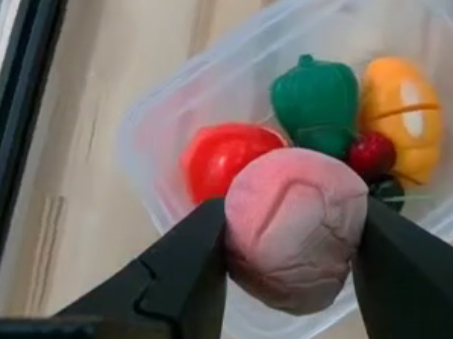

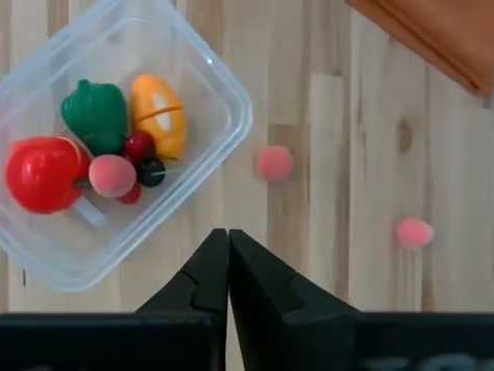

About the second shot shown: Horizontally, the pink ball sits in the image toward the left.
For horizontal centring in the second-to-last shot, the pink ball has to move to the left.
